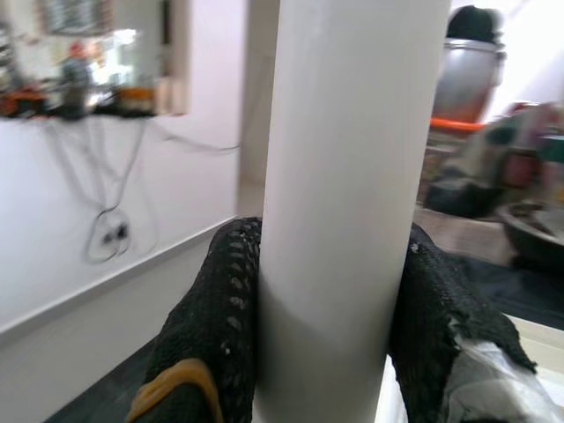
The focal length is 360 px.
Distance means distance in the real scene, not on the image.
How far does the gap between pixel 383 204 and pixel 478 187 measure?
104.8 centimetres

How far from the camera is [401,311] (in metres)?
0.072

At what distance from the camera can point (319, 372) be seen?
71 mm

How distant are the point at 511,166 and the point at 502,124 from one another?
0.122 metres

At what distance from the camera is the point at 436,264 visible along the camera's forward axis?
0.070m

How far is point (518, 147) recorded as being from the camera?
0.958 meters

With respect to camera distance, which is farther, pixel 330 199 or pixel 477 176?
pixel 477 176

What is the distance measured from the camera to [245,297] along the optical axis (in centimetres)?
6.6

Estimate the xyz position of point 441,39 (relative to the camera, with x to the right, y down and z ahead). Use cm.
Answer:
(2.7, -3.0, 6.3)

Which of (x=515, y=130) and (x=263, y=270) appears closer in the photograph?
(x=263, y=270)

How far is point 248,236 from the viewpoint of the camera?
79mm

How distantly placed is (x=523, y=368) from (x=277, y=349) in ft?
0.141

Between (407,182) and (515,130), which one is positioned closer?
(407,182)

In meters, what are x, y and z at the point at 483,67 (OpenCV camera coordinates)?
(0.526, -0.386, 0.959)

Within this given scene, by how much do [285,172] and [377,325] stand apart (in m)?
0.036

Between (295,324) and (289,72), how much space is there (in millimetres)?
47

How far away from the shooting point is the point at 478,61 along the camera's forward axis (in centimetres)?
95.6

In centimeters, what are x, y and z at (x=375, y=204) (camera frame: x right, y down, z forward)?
(1.6, -0.1, 6.3)

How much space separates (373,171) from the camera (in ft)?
0.204

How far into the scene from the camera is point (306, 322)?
6.8 cm
